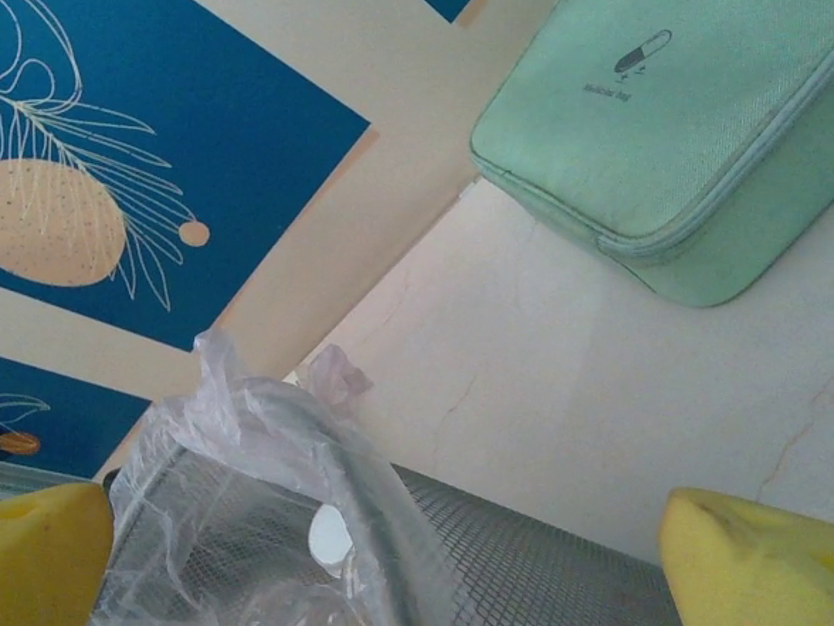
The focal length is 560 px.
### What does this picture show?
It shows a mint-green medicine bag on a pale surface, a mesh container lined with a clear plastic bag, blue and beige artwork, and yellow gripper fingertips at the bottom.

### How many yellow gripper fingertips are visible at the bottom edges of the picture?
Two fingertips

### tcp to the mint-green case at (678,131) along the approach axis, how far
10.9 inches.

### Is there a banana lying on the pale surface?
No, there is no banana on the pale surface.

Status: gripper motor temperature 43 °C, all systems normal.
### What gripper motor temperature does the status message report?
The gripper motor temperature is 43 °C.

### In the left-right direction, how far is the mint-green case at (678,131) from the fingers?
6.9 inches to the right.

